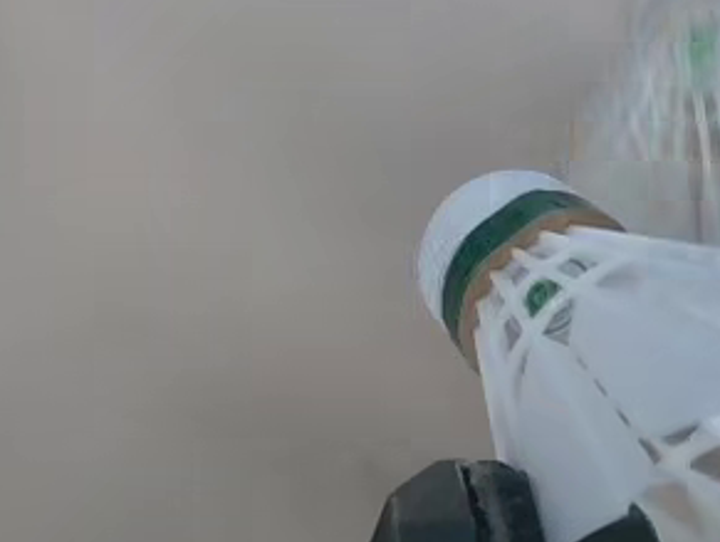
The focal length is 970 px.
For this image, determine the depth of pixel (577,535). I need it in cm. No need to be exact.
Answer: 7 centimeters
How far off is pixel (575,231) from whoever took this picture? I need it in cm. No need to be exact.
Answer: 11 centimeters
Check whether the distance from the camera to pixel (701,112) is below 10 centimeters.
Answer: no
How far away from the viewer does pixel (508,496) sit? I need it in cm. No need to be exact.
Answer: 7 centimeters
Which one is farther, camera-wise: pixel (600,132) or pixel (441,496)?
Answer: pixel (600,132)
